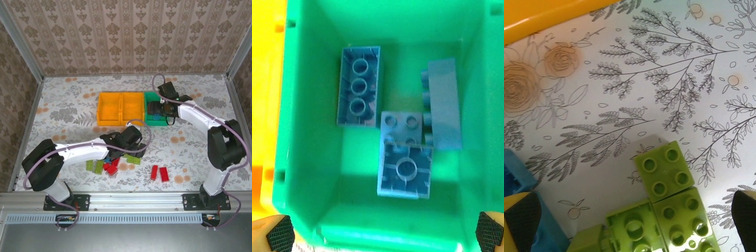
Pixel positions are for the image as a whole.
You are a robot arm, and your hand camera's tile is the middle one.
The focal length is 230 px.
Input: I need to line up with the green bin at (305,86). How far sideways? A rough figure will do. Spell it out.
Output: Two inches left.
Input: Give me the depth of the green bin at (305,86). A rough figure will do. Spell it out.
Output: Five inches.
